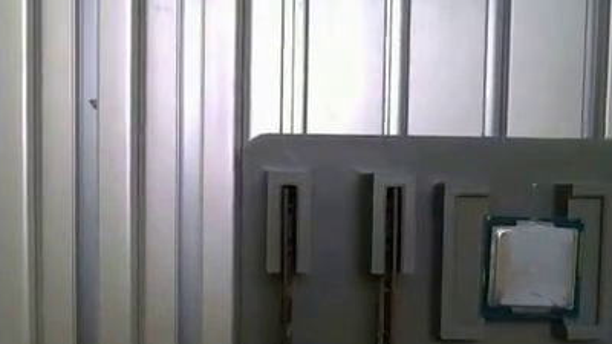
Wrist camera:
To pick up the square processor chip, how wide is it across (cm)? It's about 3.4 cm across.
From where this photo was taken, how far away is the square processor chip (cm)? It's 21.6 cm away.
